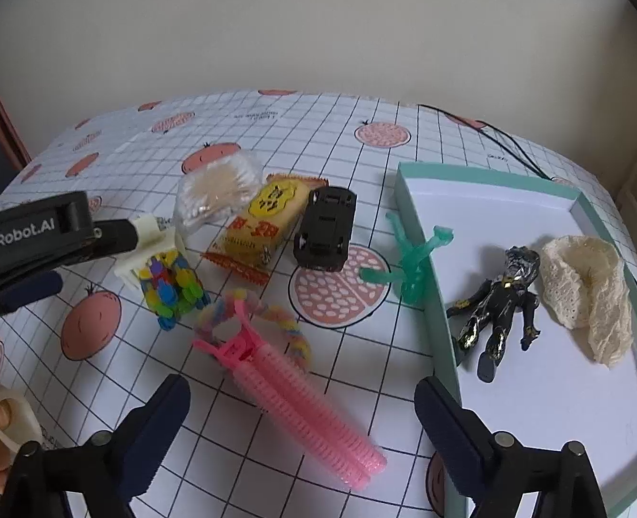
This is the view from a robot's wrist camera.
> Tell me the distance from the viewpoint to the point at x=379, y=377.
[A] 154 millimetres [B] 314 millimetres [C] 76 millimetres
[A]
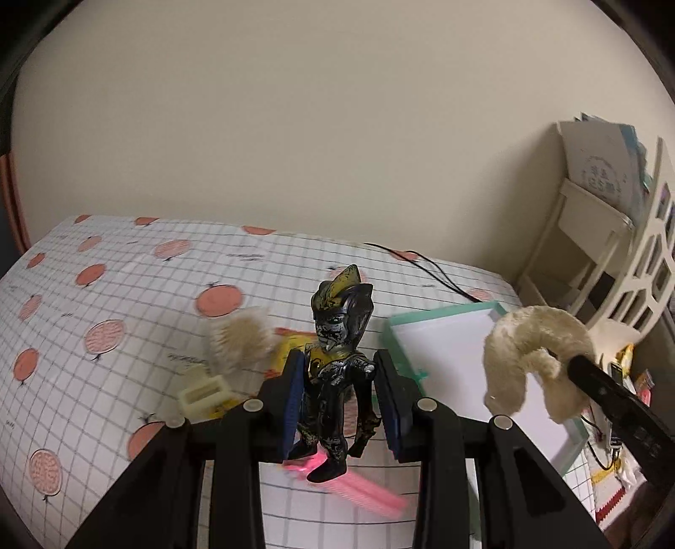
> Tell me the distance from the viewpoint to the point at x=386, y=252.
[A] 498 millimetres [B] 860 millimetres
[A]
